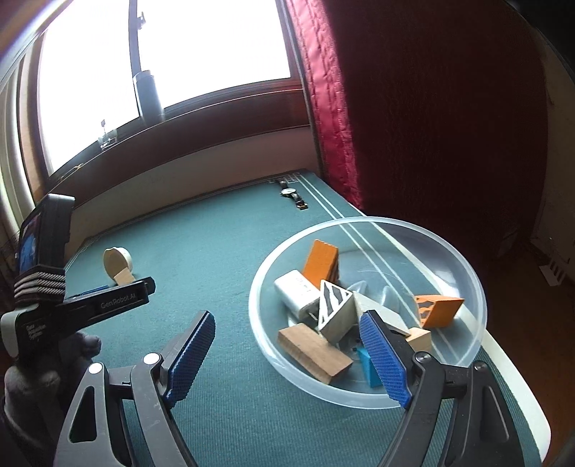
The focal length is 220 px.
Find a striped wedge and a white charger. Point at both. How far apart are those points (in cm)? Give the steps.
Striped wedge: at (334, 305), depth ≈ 17.5 cm
White charger: at (296, 291), depth ≈ 20.5 cm
Gap in the image plane ≈ 3.1 cm
Depth gap = 20.5 − 17.5 = 3.0 cm
Straight-line distance = √(gap in the image plane² + depth gap²) = √(3.1² + 3.0²) = 4.3 cm
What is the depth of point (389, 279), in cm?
22.9
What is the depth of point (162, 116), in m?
0.46
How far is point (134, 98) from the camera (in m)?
0.44
